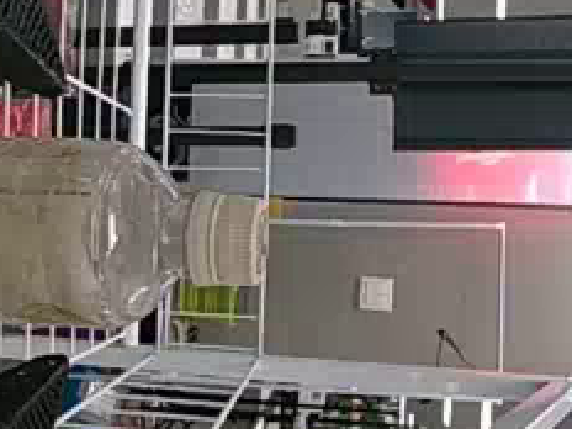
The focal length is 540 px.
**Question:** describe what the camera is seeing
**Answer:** A sideways view of a clear bottle with a whitish cap by a white wire rack, with black gripper tips at the left edge and a grey wall, dark equipment and a pinkish-red glow behind.

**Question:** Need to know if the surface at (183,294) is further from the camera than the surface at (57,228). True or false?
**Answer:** True.

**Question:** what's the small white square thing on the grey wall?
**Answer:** Looks like a light switch.

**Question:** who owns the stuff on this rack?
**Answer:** Can't tell from the photo.

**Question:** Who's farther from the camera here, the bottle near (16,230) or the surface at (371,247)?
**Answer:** The surface at (371,247).

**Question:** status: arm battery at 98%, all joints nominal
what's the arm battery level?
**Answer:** The arm battery is at 98%.

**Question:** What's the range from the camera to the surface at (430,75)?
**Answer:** 127 cm.

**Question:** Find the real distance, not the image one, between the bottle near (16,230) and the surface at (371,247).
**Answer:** 190 cm.

